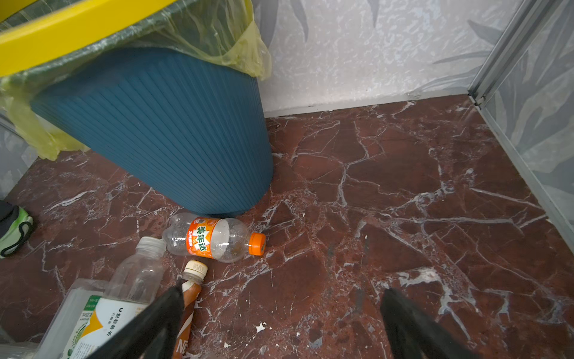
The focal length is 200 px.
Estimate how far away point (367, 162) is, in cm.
37.7
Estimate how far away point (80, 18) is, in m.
0.102
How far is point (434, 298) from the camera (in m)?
0.259
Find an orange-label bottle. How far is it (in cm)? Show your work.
Location: (200, 231)
Edges: (187, 233), (211, 238)
Size in pixels = sqrt((211 - 187)^2 + (238 - 233)^2) = 25 px
Physical size: about 3.8 cm
Depth = focal length * physical size / size in pixels = 200 * 3.8 / 25 = 30.4 cm
